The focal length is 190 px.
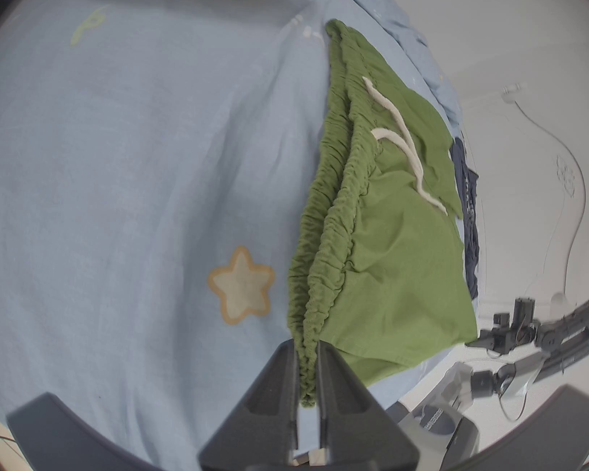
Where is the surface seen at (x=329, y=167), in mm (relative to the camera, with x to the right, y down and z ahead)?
(21, -41, 109)

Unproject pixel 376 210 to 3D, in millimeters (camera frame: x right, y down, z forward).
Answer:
(58, -18, 127)

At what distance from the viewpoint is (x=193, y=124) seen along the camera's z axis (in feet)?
0.271

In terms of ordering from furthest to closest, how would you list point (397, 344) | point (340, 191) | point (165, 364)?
point (397, 344)
point (340, 191)
point (165, 364)

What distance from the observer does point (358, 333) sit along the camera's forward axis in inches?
4.13

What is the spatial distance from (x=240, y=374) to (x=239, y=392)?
12 millimetres

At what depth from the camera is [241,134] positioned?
9.7 cm

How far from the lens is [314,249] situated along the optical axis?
0.099 m

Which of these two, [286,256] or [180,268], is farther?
[286,256]

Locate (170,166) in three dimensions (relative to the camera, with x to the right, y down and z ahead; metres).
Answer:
(-0.058, -0.032, 0.076)

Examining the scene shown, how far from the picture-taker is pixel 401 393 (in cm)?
17.1

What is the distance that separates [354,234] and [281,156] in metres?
0.065

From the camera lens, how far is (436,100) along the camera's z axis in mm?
533

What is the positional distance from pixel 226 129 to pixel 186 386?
13.1 centimetres

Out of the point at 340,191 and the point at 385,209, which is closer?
the point at 340,191

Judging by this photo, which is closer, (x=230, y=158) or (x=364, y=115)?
(x=230, y=158)

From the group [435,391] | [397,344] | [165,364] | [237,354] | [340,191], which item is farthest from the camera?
[435,391]

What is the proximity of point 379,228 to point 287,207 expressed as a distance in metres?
0.066

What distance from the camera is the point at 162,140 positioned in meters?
0.074

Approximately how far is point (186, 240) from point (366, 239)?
101 mm

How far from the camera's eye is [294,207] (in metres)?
0.113

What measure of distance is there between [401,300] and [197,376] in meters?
0.151

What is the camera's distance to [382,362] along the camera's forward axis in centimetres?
12.4
